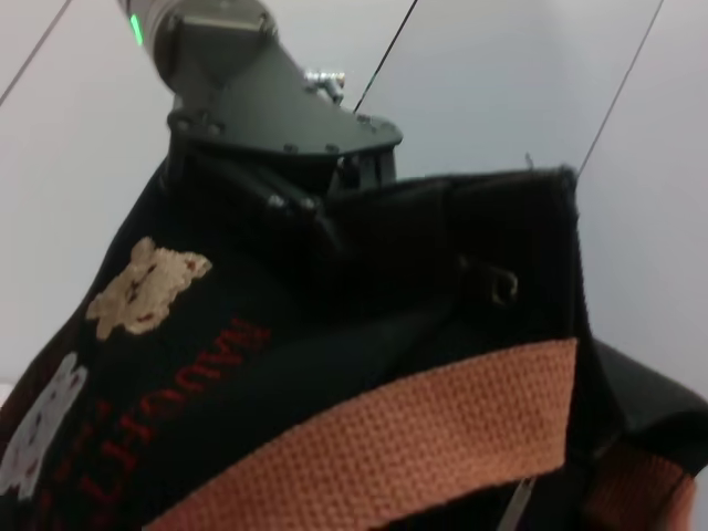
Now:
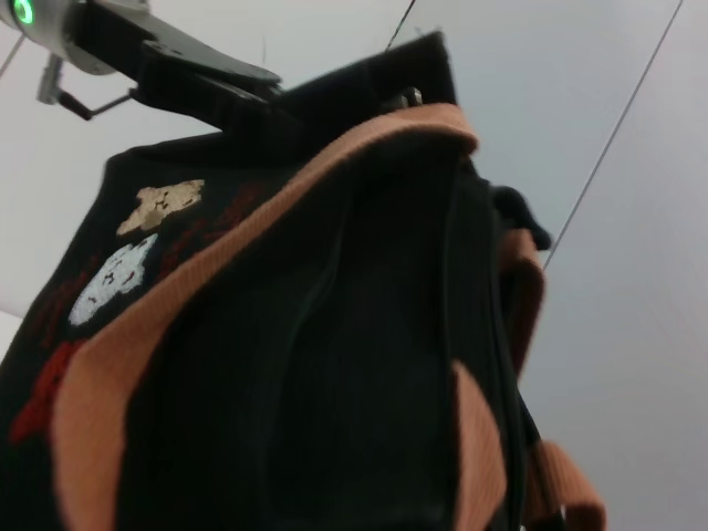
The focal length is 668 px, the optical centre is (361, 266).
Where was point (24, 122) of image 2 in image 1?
[2, 175]
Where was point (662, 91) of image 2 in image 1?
[616, 154]
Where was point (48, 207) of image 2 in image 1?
[22, 258]
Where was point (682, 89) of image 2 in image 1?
[634, 152]
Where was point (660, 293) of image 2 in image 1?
[618, 346]
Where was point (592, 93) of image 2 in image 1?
[551, 154]
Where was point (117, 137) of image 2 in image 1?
[94, 189]
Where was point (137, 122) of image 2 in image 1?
[114, 174]
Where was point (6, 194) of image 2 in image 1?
out of view
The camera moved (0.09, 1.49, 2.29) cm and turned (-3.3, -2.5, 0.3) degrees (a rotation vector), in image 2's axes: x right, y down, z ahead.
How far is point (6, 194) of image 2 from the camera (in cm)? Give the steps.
Same point in image 1: out of view, so can't triangulate
Estimated depth ≈ 74.7 cm
